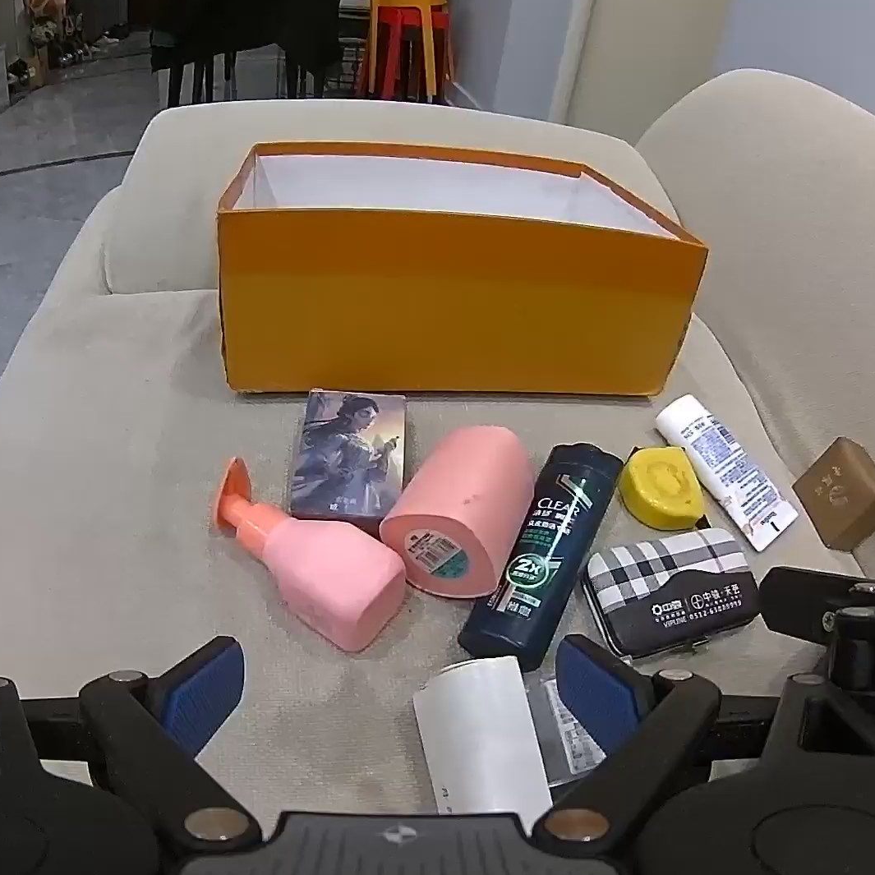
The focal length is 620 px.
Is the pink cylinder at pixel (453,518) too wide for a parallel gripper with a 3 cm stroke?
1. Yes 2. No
1. Yes
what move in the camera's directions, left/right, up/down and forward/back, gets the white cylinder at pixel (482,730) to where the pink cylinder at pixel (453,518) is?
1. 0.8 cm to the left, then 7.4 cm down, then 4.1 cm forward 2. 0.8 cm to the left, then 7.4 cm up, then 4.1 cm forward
2. 0.8 cm to the left, then 7.4 cm up, then 4.1 cm forward
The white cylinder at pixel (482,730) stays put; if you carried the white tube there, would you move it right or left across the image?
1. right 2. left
2. left
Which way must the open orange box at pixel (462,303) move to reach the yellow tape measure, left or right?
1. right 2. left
1. right
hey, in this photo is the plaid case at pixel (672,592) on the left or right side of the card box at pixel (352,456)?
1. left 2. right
2. right
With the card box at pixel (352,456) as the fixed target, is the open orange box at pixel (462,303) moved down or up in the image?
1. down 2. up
1. down
